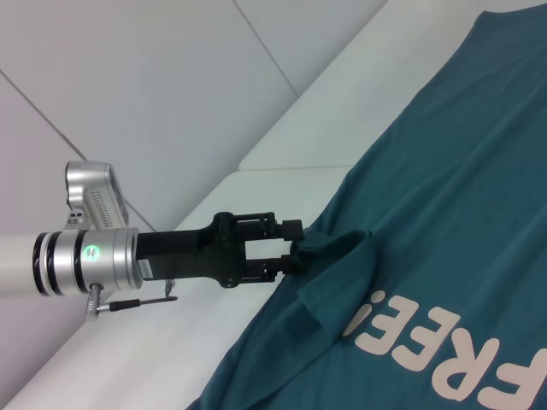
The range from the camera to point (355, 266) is 463 mm.
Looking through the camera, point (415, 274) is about 439 mm away.
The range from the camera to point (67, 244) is 476 mm.
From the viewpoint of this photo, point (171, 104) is 915 mm away.
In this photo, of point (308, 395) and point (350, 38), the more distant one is point (350, 38).
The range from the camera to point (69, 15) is 810 mm.
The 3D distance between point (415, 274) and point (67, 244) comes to 312 mm.
